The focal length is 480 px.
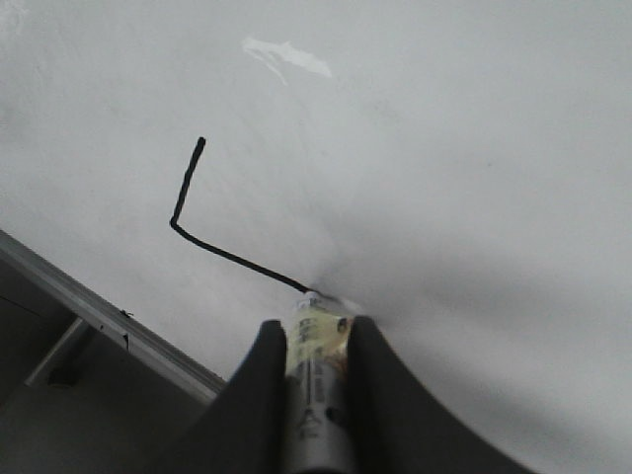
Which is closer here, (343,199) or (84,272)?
(343,199)

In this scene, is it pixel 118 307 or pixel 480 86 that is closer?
pixel 480 86

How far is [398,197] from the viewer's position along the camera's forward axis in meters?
0.175

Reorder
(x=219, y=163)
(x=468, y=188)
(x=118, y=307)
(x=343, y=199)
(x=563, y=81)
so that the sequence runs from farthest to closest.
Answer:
(x=118, y=307)
(x=219, y=163)
(x=343, y=199)
(x=468, y=188)
(x=563, y=81)

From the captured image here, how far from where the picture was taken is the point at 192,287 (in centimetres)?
24.2

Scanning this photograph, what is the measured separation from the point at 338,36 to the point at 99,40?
0.125 meters

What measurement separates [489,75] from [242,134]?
0.327 ft

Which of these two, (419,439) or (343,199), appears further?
(343,199)

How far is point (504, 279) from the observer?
6.47 inches

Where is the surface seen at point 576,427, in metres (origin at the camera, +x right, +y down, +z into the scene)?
(0.087, 0.068, 0.166)

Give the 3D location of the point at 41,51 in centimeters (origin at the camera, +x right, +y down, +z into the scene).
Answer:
(-14.1, -8.9, 24.8)

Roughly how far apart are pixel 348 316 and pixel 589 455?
96 mm

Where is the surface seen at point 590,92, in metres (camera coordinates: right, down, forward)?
(0.076, -0.038, 0.137)

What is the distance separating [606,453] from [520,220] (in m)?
0.084

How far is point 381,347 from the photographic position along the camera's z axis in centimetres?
9.8

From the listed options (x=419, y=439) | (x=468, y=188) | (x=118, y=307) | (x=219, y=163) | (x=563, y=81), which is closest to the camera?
(x=419, y=439)

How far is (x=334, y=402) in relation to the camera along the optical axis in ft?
0.308

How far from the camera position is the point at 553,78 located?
0.463 feet

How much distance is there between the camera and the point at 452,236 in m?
0.169

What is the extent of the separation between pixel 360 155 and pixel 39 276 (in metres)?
0.231

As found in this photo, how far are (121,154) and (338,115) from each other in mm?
122

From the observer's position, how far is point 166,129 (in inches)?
8.74

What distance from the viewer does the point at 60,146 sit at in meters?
0.261
